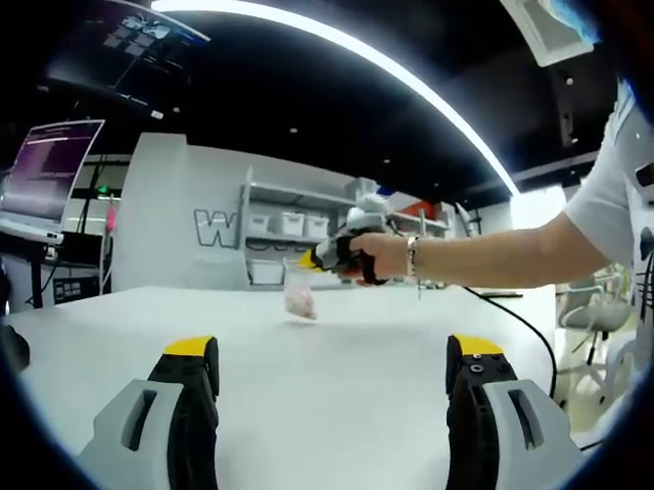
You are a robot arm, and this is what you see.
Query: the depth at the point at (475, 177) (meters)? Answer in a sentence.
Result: It's roughly 3.69 m from the lens.
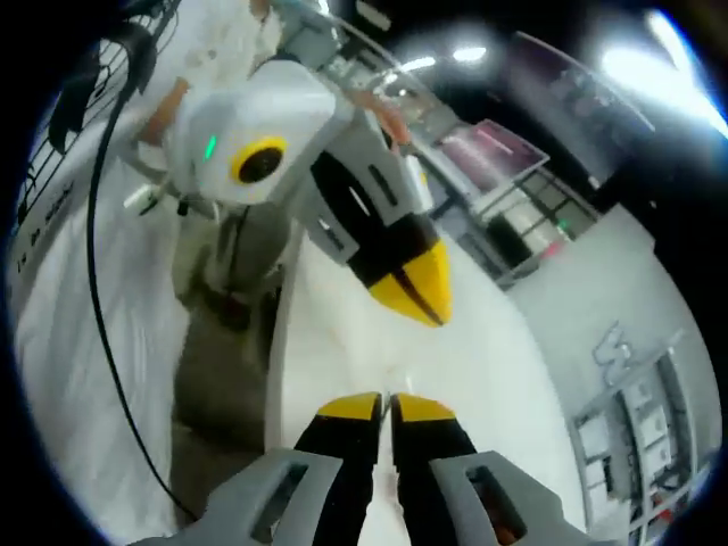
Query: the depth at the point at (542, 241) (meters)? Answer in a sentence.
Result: It's roughly 3.09 m from the lens.
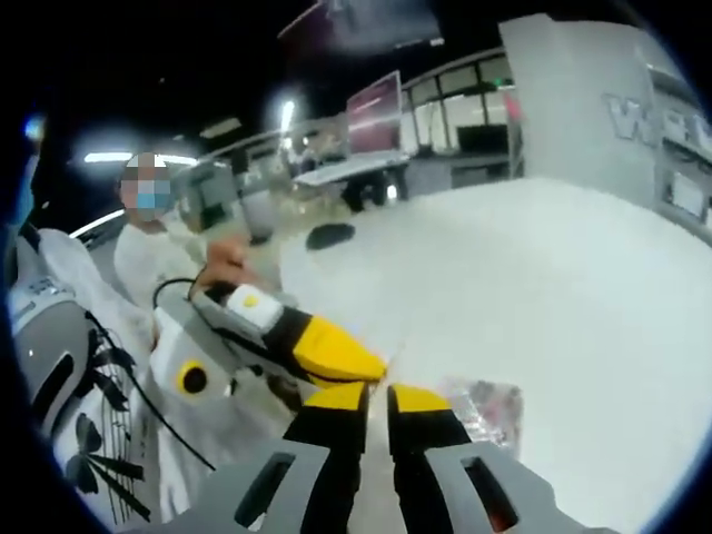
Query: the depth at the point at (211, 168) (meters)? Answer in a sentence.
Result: It's roughly 3.24 m from the lens.
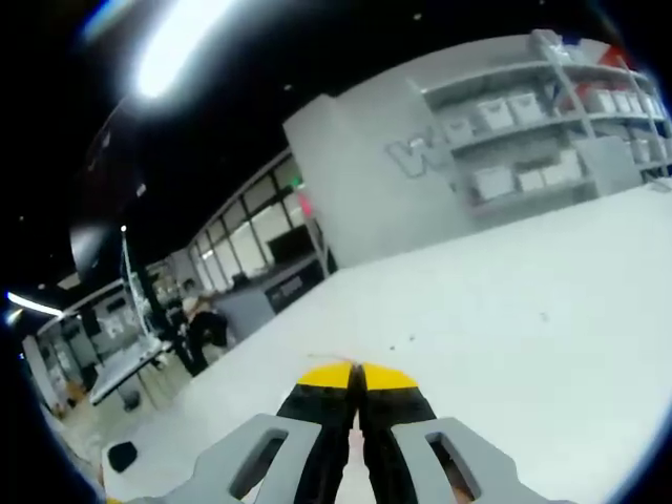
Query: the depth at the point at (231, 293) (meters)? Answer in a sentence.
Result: It's roughly 2.26 m from the lens.
